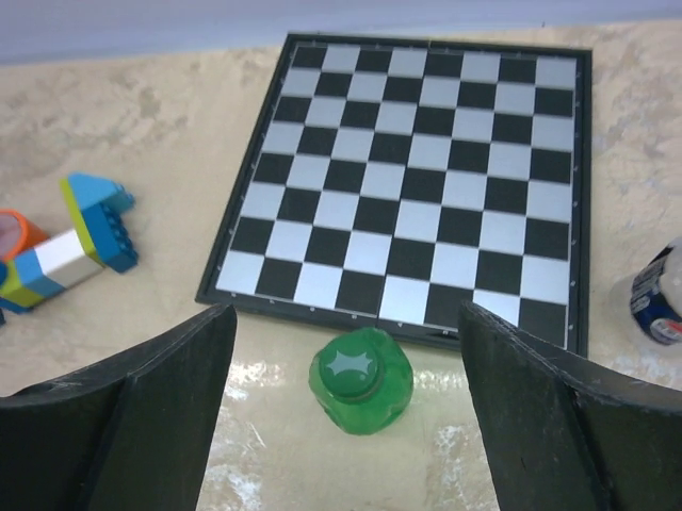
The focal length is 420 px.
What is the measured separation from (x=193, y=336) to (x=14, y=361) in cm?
38.4

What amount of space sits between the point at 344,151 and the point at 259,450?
270 mm

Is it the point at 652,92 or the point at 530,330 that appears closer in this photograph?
the point at 530,330

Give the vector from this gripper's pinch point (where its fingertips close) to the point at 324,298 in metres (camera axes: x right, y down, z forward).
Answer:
(-0.019, 0.012, 0.197)

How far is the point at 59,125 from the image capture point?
48.5cm

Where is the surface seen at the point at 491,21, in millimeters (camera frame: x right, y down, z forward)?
(159, -269, 464)

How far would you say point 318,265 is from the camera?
357mm

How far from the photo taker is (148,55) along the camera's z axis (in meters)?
0.510

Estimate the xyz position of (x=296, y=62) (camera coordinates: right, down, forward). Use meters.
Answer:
(-0.056, -0.214, 0.446)

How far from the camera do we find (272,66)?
477 millimetres

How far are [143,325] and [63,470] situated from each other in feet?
1.136

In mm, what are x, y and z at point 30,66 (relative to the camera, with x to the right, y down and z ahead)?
(-408, -250, 529)

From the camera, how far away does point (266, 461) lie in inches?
12.80

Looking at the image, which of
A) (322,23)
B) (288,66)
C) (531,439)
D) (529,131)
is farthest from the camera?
(322,23)

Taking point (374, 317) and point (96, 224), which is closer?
point (374, 317)

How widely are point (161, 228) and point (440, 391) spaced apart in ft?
0.998

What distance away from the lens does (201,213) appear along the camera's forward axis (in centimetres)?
41.5

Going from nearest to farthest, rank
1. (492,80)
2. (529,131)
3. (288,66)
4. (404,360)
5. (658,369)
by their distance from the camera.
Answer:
(404,360), (658,369), (529,131), (492,80), (288,66)

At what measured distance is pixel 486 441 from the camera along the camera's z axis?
0.119 metres

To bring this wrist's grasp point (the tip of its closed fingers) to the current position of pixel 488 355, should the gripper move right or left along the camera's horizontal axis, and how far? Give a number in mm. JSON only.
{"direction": "right", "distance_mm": 40}

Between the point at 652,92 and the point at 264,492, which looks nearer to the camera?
the point at 264,492

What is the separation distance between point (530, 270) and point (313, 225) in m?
0.184

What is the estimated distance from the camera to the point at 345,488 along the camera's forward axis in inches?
12.28

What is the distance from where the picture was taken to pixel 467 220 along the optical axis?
355mm

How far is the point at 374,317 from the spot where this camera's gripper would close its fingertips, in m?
0.189

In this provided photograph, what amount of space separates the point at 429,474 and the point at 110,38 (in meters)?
0.610

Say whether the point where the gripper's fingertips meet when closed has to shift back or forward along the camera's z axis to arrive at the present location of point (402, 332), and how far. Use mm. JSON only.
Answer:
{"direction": "forward", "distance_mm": 179}
